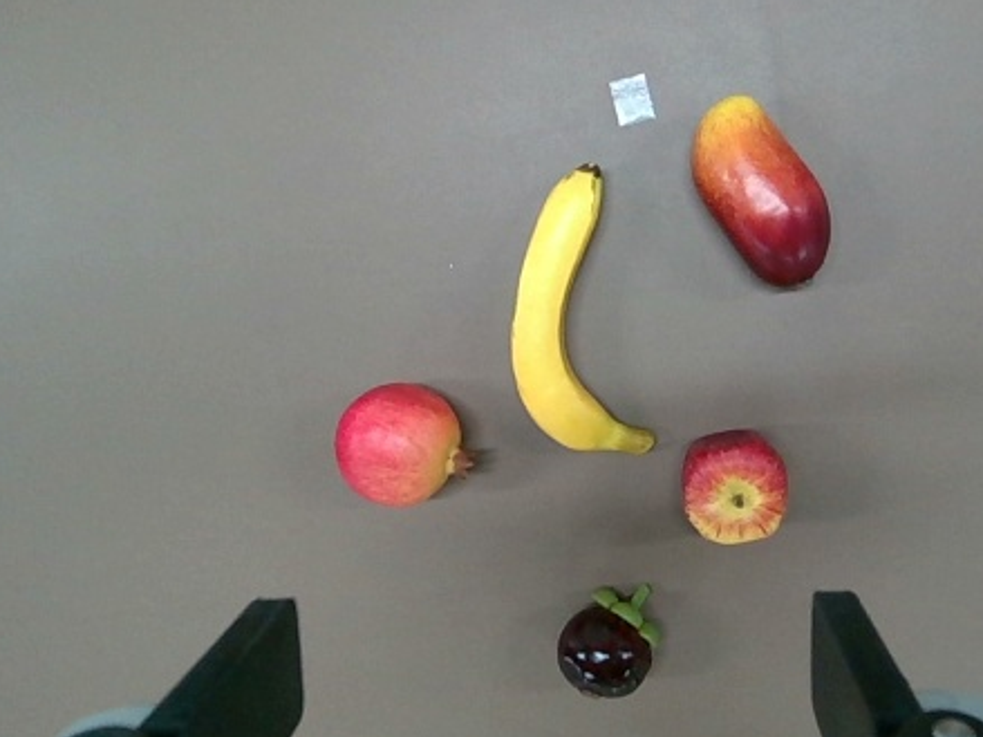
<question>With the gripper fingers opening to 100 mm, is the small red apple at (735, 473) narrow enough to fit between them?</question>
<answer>yep</answer>
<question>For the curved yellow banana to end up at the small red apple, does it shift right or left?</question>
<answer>right</answer>
